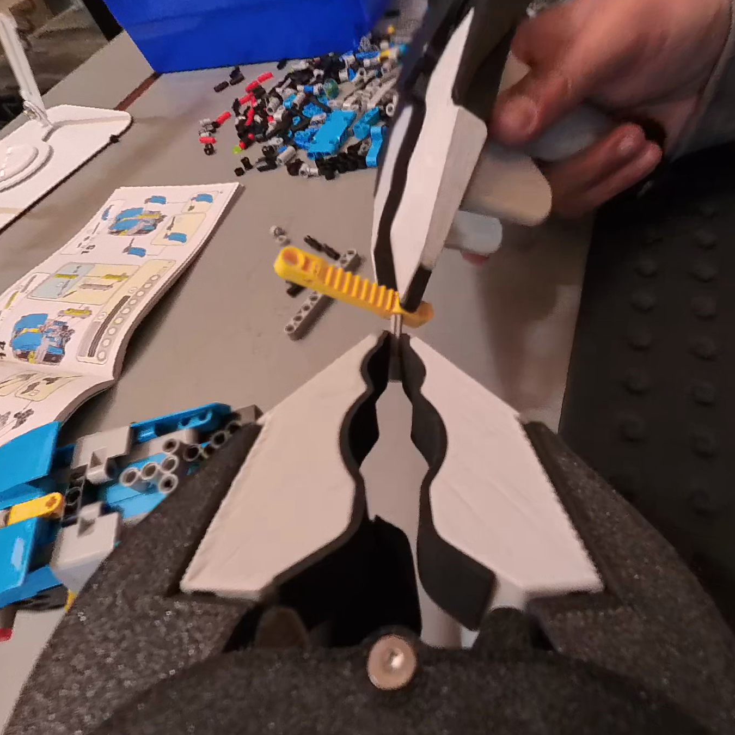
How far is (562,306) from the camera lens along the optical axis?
223 mm

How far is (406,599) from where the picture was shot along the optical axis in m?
0.166

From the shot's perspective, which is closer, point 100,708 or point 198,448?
point 100,708

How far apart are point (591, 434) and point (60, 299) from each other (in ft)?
1.114

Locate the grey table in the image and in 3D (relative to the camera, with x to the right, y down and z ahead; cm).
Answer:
[226, 337], at (-8.4, -1.8, 27.6)

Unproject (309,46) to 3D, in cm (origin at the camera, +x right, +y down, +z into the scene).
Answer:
(-5.5, -32.3, 45.8)

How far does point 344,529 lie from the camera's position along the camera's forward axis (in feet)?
0.234

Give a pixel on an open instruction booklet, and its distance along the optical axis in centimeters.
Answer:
[62,308], 31.0 centimeters

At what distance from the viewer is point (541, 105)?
15.4cm

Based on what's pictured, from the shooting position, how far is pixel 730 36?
0.557ft

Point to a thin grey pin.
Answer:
(396, 324)

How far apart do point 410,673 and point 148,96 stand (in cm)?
62.8

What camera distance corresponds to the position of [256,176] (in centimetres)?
37.0

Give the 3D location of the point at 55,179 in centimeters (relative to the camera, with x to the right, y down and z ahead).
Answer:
(-29.3, -17.8, 44.8)

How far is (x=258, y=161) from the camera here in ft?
1.216

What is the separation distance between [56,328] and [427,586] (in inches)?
12.31

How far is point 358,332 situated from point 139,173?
305 mm

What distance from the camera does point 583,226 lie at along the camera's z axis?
249 millimetres
